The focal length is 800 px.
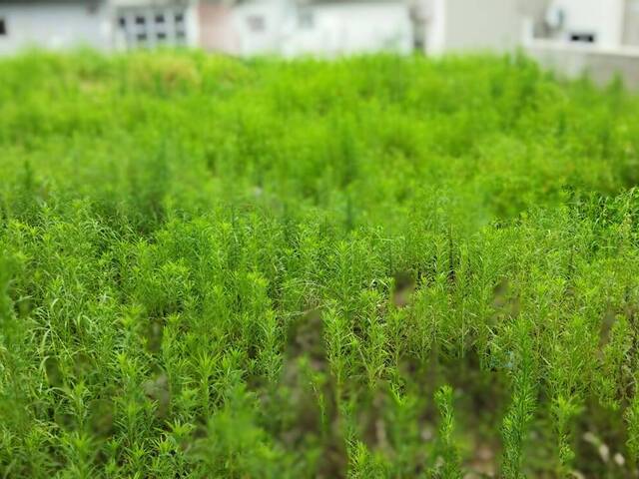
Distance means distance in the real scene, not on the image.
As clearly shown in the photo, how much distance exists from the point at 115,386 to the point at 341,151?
15.3 feet

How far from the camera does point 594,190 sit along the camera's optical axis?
487 cm

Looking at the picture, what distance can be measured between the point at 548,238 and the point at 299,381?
142 centimetres

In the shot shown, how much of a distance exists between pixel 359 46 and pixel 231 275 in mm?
13798

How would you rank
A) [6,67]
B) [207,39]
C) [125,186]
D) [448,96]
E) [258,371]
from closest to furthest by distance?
[258,371], [125,186], [448,96], [6,67], [207,39]

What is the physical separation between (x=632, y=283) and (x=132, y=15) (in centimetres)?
1823

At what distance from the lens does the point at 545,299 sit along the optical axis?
3348 millimetres

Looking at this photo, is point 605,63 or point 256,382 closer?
point 256,382

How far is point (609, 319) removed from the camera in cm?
358

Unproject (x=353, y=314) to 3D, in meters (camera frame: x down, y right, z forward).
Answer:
(0.33, 0.15, 3.53)

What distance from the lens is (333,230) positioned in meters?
4.17

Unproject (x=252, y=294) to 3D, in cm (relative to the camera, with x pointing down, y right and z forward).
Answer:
(24, -29, 347)

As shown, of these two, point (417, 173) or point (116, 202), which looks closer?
point (116, 202)

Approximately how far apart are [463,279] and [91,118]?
22.7ft

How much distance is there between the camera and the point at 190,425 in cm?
284

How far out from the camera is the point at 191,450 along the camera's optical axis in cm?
290

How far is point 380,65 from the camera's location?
1123cm

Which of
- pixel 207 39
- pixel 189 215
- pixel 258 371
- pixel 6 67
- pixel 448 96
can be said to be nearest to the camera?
pixel 258 371

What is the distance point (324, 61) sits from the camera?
11.9 metres

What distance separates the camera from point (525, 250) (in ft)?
12.3

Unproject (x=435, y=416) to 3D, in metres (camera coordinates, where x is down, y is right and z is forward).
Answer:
(0.71, 0.46, 3.21)

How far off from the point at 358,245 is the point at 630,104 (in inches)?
271

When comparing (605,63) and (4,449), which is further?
(605,63)
